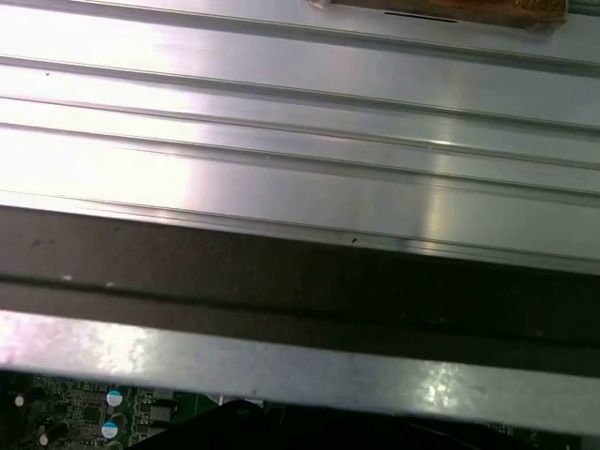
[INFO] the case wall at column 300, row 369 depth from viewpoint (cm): 4
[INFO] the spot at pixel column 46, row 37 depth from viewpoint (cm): 22
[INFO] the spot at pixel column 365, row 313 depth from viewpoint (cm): 4
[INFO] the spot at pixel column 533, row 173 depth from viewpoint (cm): 22
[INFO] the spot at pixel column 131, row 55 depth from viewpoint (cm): 22
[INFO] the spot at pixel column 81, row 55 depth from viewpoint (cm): 22
